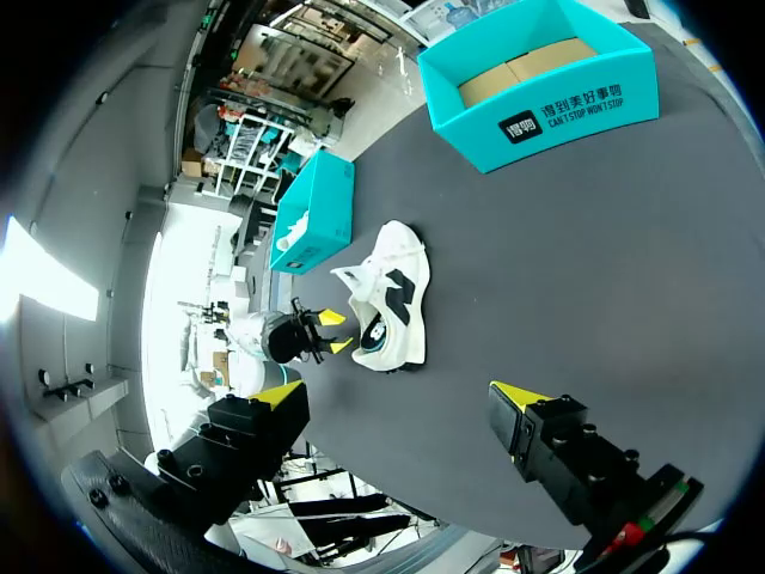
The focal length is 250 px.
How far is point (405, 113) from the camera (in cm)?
191.6
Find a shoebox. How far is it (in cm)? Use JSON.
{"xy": [319, 191], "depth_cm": 63.6}
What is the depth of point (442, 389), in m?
0.409
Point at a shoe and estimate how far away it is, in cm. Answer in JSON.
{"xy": [389, 284], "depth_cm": 43.2}
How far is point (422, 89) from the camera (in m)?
1.795
